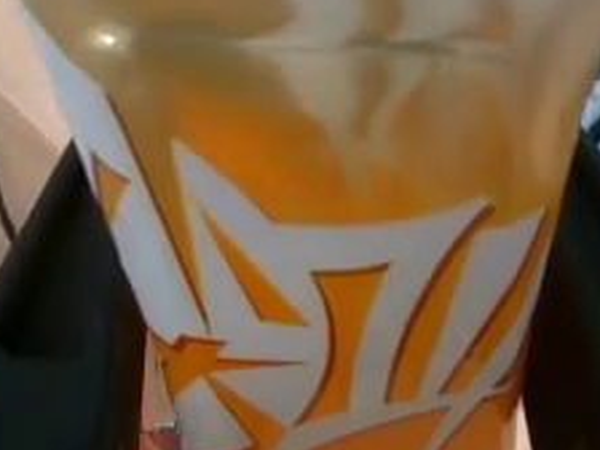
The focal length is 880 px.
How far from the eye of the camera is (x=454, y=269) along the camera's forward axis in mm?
79

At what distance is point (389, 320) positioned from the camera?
8.1 cm

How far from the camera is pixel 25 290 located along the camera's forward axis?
8.6 cm

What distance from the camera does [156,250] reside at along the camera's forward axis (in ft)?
0.259

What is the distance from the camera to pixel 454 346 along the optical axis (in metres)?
0.084

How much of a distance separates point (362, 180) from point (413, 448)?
3.2 cm

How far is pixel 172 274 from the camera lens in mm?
80

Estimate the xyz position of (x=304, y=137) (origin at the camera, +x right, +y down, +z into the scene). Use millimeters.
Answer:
(0, -7, 72)

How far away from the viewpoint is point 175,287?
8.0 cm

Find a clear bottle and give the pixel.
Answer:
(338, 151)

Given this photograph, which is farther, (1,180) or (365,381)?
(1,180)

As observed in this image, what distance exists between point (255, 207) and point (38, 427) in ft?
0.082

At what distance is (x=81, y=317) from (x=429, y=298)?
0.032m

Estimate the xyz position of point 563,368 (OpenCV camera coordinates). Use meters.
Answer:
(0.025, 0.013, 0.088)

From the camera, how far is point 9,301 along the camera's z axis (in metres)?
0.085
